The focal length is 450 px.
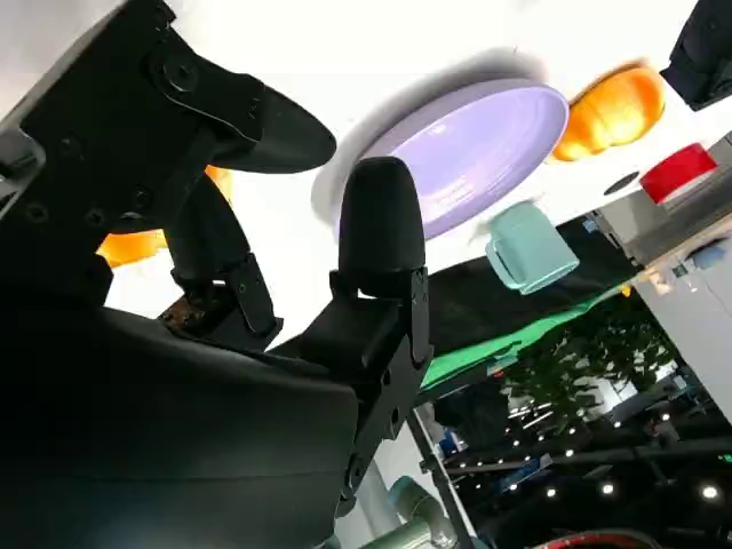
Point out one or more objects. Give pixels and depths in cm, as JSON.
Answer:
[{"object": "plate", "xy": [480, 149], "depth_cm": 35.5}]

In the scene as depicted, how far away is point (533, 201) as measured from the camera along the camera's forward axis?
559 millimetres

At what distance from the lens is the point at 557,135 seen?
0.339 metres

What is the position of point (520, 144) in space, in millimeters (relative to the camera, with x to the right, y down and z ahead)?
(125, -109, 360)

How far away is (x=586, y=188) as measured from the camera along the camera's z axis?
0.611 meters

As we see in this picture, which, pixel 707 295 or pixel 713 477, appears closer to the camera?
pixel 707 295

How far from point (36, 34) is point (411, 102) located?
18.6 centimetres

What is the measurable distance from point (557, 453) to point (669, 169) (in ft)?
15.335

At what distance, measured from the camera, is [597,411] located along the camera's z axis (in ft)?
13.943

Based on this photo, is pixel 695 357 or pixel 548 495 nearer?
pixel 695 357

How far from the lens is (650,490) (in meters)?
4.244

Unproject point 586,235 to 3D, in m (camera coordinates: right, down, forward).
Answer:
(0.575, -0.116, 1.167)

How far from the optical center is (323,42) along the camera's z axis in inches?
7.90

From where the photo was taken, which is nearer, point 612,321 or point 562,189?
point 562,189

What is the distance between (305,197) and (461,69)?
129mm

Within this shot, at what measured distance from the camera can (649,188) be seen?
694 mm

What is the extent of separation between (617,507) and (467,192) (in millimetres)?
5170

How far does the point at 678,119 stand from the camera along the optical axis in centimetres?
52.6
